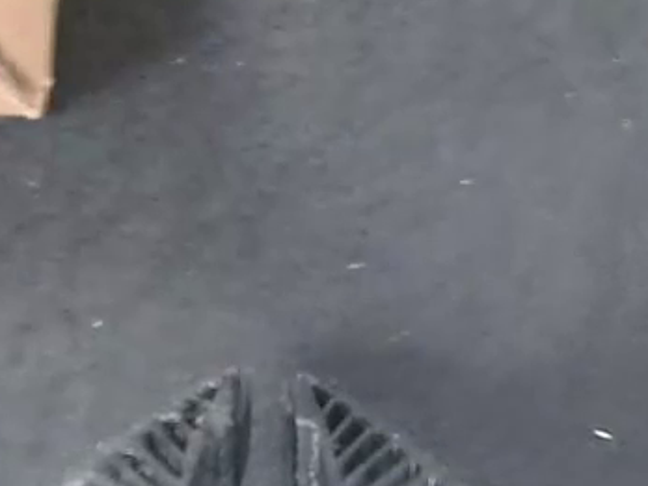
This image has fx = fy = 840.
What distance is the surface at (254, 468) from the camera at (millimeters)? Number only.

140

If I'm looking through this camera, how far away is the surface at (647, 267) (millimeters)? Number only.

145

How far off is the surface at (138, 149) from the surface at (146, 4) (millimeters)? Number only.

26

How far into the scene is the surface at (470, 291), counting from the camera (millimeters)? Number only.

145

What's the 3D distance the surface at (274, 481) to the surface at (254, 468) (millimeters)? Number only.

4

How far away from the viewer does the surface at (274, 481) sit (millimeters)? Number only.

140

Depth to the surface at (146, 4), please. Give it in millimeters. Number only.

151

